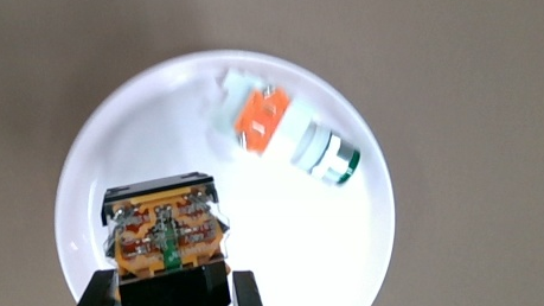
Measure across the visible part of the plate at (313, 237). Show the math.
Actual size ≈ 18.3 cm
Edges: (67, 157), (393, 218)
Apparent size = √((393 - 67)² + (218 - 157)²) = 332 px
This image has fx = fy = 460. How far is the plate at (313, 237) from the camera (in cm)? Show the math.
Depth = focal length · actual size / apparent size = 460 · 18.3 / 332 = 25.4 cm
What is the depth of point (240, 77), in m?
0.245
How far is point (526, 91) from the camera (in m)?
0.269
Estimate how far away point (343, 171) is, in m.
0.239
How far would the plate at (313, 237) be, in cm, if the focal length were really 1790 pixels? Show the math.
Depth = focal length · actual size / apparent size = 1790 · 18.3 / 332 = 98.7 cm
